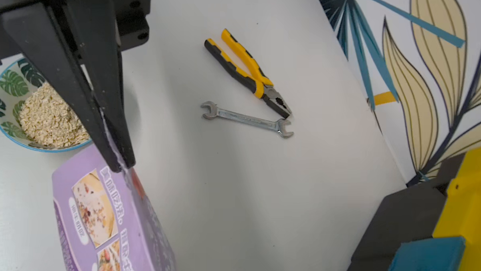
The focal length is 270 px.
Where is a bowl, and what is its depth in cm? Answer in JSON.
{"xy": [19, 80], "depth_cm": 30.8}
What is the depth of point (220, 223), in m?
0.352
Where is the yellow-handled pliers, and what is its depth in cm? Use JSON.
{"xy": [253, 80], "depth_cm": 42.8}
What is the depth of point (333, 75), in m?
0.503
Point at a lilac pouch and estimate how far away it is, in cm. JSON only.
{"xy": [117, 252], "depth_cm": 15.9}
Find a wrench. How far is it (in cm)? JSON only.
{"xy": [277, 125], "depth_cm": 42.3}
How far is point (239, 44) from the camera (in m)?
0.448
